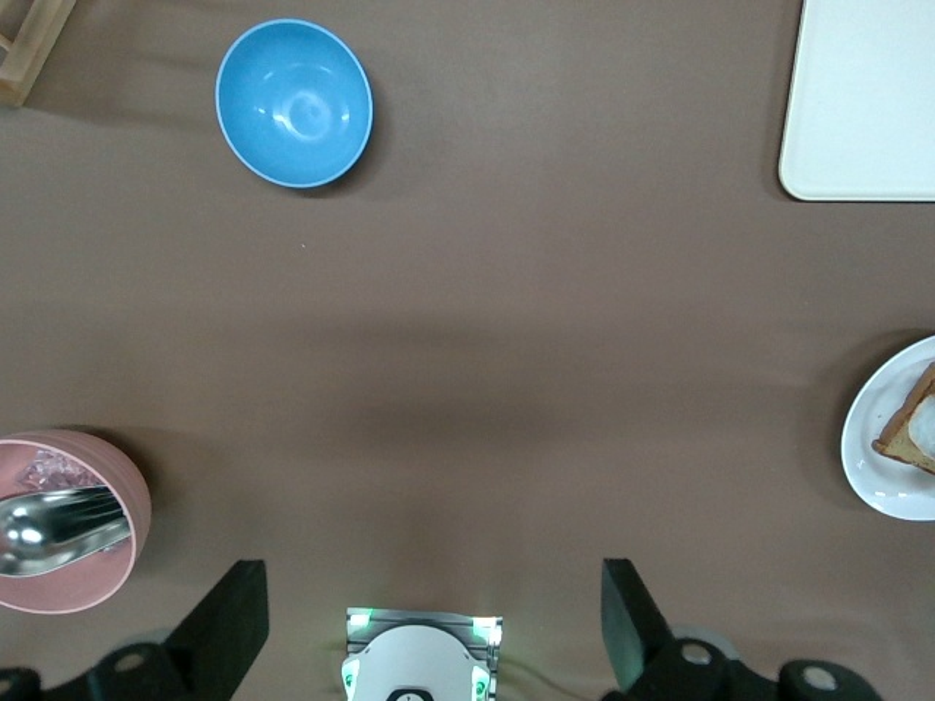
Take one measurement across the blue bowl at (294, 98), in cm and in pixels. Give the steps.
Physical size ≈ 13.2 cm
Edge pixels: (216, 103), (371, 103)
Apparent size = 371 - 216 = 155 px
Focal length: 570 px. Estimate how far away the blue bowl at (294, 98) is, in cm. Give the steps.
Depth = focal length * physical size / apparent size = 570 * 13.2 / 155 = 48.5 cm
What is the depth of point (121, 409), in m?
0.616
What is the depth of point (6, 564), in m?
0.563
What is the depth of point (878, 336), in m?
0.601
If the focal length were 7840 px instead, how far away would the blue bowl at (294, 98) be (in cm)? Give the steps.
Depth = focal length * physical size / apparent size = 7840 * 13.2 / 155 = 667.7 cm
